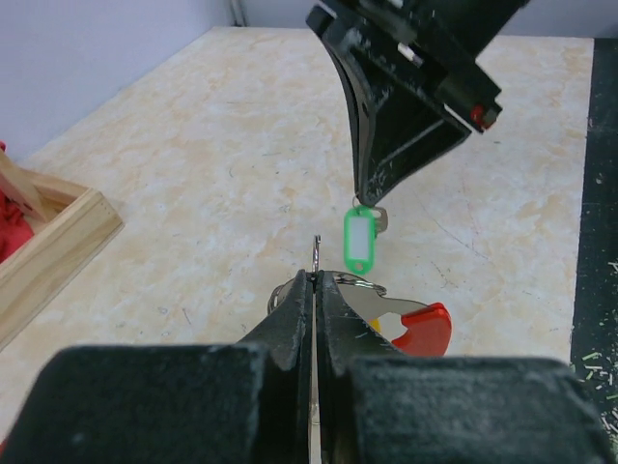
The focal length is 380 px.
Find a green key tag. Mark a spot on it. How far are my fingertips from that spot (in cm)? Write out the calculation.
Where the fingertips would meet: pixel (316, 281), depth ≈ 14.9 cm
Green key tag: pixel (359, 221), depth ≈ 26.1 cm
Ahead = object depth − fingertip depth = 26.1 − 14.9 = 11.2 cm
Right of the fingertips ≈ 3.1 cm
Down from the fingertips ≈ -2.7 cm
Distance = √(ahead² + right² + down²) = √(11.2² + 3.1² + (-2.7)²) = 11.9 cm
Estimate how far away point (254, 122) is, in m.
0.522
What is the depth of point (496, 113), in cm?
19.4
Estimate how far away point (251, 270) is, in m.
0.349
